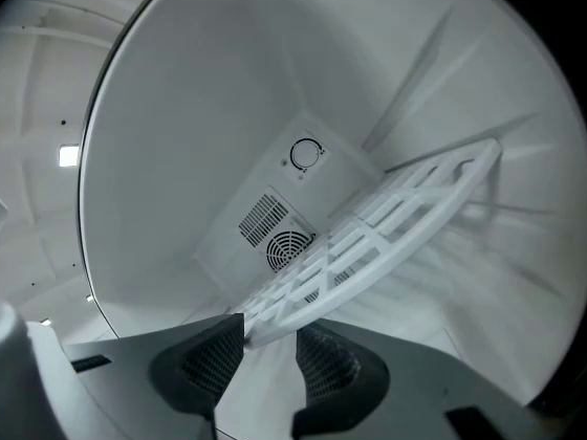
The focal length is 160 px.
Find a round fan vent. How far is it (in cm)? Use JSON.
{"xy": [287, 249], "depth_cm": 23.8}
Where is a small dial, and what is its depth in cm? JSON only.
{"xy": [305, 154], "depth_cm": 20.2}
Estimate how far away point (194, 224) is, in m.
0.233
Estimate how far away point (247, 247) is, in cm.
27.4
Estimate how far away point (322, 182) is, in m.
0.204
